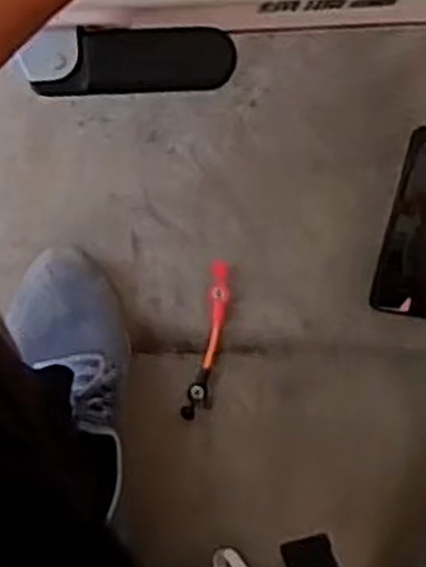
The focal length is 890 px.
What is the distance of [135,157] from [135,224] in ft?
0.224

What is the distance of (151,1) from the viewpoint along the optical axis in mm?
574

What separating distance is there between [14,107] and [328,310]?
0.341 meters

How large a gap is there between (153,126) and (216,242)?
0.122m

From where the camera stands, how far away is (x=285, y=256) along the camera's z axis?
80.9cm

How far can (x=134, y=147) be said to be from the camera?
0.821m

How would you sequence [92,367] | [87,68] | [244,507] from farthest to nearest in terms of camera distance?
[244,507] → [92,367] → [87,68]

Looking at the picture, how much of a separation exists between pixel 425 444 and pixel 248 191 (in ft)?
0.901

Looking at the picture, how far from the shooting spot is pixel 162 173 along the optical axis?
81.9 centimetres

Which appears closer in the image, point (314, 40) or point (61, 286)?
point (61, 286)

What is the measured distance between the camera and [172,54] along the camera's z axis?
57.6 cm

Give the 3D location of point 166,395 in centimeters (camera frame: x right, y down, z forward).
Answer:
(-4.1, 9.8, 77.3)

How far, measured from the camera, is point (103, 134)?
0.821 m

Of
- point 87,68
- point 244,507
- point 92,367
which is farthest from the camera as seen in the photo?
point 244,507

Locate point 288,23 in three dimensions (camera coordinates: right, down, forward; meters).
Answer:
(0.050, -0.173, 0.603)

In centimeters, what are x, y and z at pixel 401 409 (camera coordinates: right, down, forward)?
(16.7, 11.3, 79.7)

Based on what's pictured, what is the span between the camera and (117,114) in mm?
816

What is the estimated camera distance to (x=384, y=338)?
31.76 inches

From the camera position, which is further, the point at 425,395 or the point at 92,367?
the point at 425,395

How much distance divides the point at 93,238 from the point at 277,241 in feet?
0.544

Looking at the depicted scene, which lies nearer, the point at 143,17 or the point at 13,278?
the point at 143,17

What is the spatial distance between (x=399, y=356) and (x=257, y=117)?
25.3cm

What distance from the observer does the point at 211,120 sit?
82.7 centimetres
